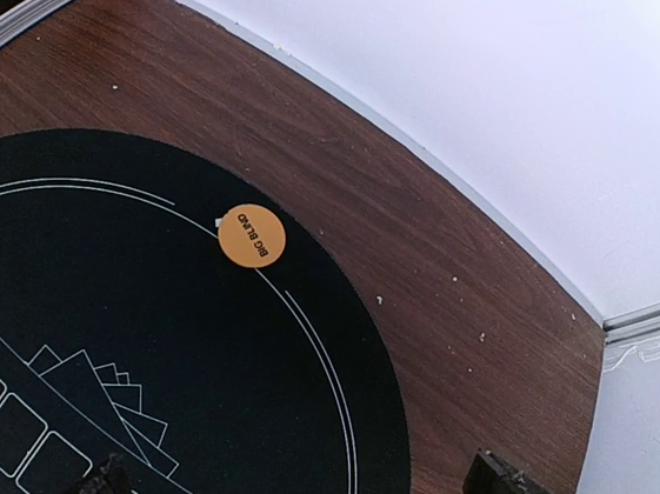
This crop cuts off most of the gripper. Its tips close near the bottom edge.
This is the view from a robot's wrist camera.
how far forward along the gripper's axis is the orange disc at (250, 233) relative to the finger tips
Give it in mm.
205
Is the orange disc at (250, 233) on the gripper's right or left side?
left
